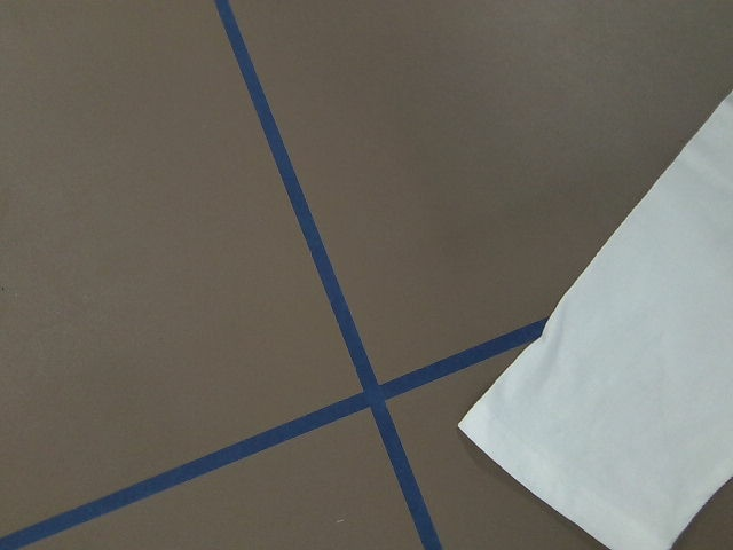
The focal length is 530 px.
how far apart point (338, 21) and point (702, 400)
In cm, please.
34.8 centimetres
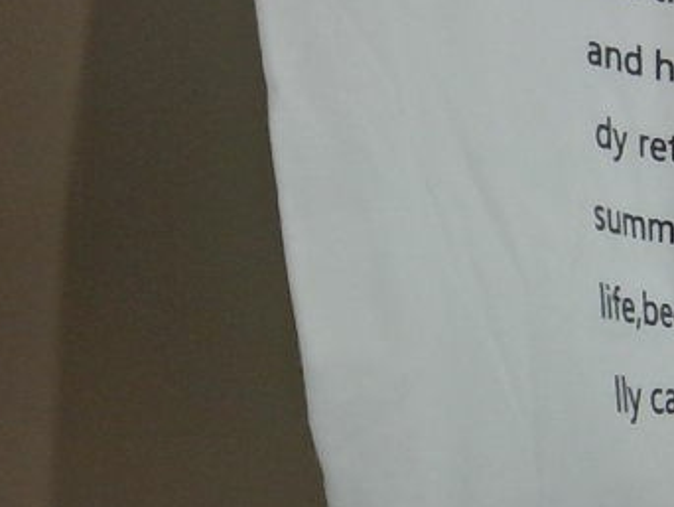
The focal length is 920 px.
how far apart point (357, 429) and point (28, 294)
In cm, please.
9.4 centimetres
